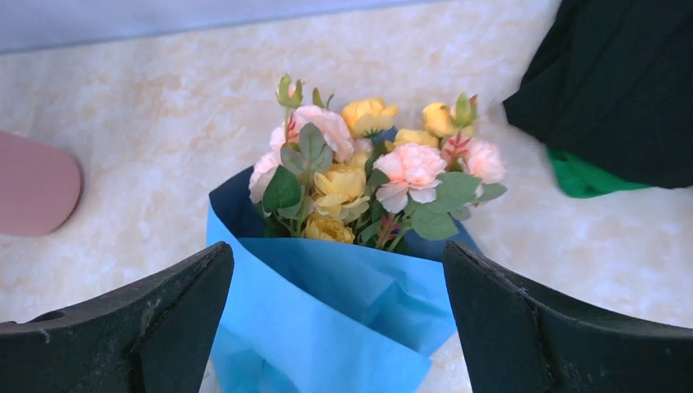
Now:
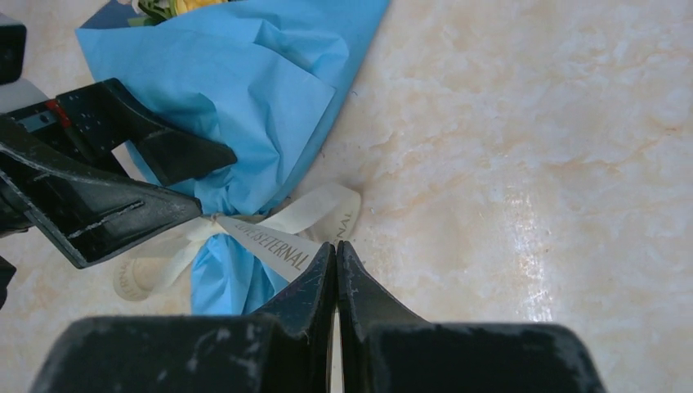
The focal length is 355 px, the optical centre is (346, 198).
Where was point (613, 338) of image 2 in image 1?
out of view
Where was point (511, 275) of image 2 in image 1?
out of view
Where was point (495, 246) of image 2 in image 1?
out of view
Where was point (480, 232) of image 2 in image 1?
out of view
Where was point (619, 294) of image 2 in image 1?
out of view
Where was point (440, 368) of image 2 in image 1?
on the gripper
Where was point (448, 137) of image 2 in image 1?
hidden
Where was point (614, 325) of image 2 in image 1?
out of view
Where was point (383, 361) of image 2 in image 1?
on the gripper
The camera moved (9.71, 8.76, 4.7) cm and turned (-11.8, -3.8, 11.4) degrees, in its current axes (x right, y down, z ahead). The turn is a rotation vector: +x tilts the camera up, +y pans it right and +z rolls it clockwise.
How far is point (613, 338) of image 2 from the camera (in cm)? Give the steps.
Same point in image 1: out of view, so can't triangulate
Depth ~ 27.1 cm
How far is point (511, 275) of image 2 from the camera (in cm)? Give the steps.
Same point in image 1: out of view, so can't triangulate
Depth ~ 29.0 cm
